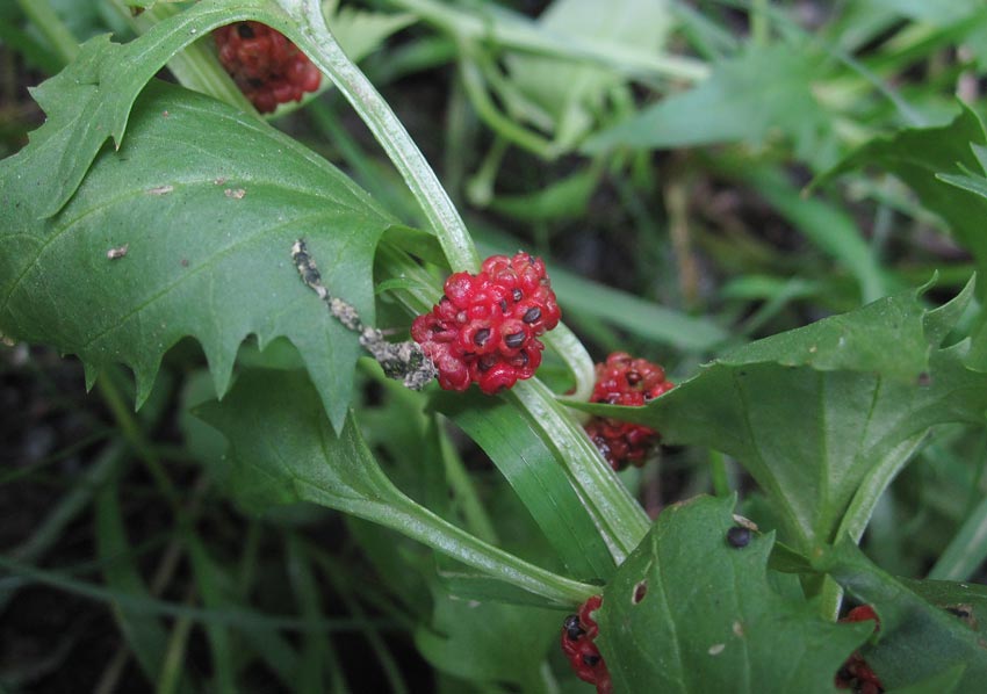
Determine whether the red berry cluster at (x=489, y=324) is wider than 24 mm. no
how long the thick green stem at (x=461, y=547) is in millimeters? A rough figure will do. approximately 27 mm
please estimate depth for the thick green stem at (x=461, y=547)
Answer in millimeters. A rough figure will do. approximately 130 mm
